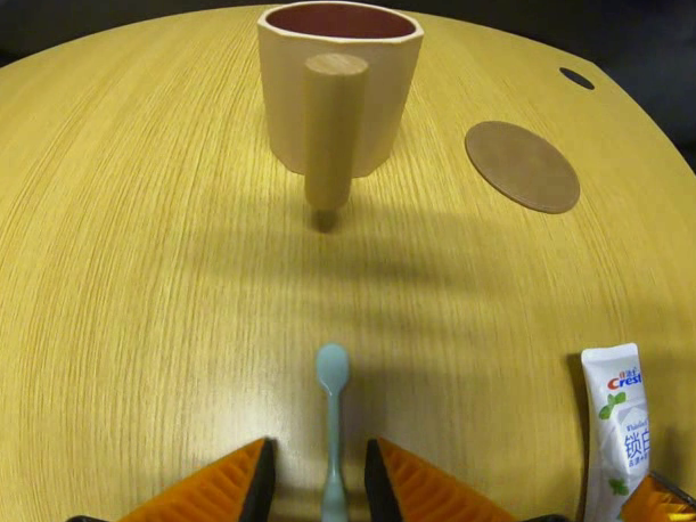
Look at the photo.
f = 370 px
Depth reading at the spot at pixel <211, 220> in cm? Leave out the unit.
18.1

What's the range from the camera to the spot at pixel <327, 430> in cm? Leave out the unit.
13.5

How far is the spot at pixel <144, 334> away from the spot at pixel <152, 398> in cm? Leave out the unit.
3.4

